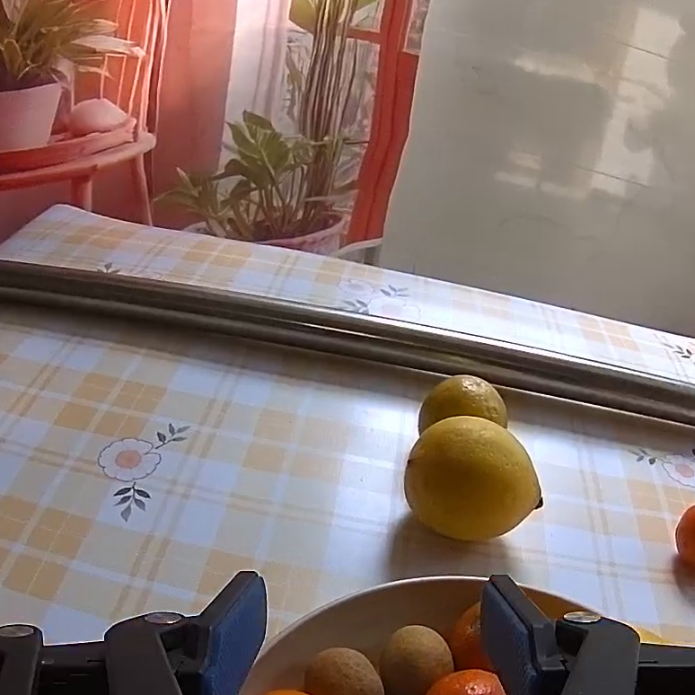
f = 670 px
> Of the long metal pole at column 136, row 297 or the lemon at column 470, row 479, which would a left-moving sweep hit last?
the long metal pole
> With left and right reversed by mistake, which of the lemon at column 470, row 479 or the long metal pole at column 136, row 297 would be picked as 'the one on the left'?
the lemon
